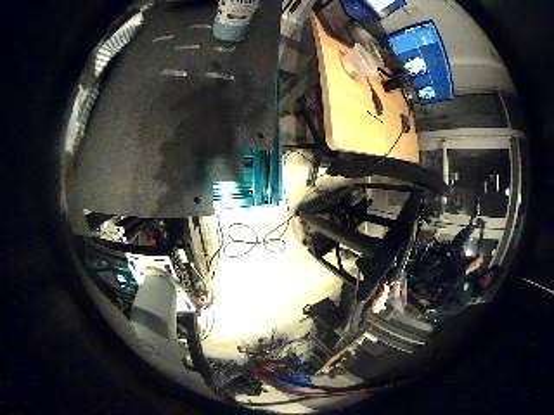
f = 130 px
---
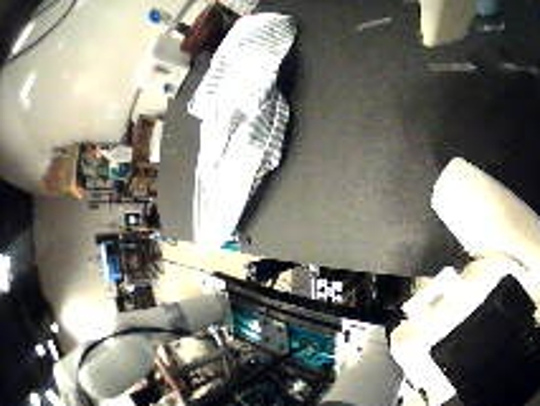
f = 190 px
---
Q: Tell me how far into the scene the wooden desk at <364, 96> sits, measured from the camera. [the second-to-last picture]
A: 38 cm
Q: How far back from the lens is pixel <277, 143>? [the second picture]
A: 25 cm
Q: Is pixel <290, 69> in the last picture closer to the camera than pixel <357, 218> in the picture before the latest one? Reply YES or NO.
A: YES
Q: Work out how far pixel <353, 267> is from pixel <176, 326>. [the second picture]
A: 46 cm
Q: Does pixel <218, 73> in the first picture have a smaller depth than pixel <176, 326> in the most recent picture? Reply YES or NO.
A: YES
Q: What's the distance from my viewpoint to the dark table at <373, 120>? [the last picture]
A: 18 cm
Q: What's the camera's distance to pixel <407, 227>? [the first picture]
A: 46 cm
